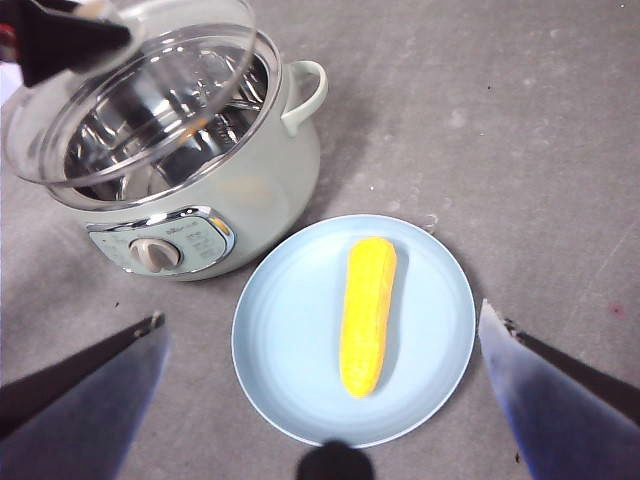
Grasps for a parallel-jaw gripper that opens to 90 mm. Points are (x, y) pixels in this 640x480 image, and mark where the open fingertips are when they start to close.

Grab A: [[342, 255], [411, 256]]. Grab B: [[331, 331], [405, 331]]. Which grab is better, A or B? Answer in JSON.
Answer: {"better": "B", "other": "off_balance"}

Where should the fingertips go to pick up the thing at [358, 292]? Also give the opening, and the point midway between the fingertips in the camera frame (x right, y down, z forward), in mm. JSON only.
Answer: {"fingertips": [[336, 317], [404, 318]], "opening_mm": 58, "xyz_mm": [34, 66, 374]}

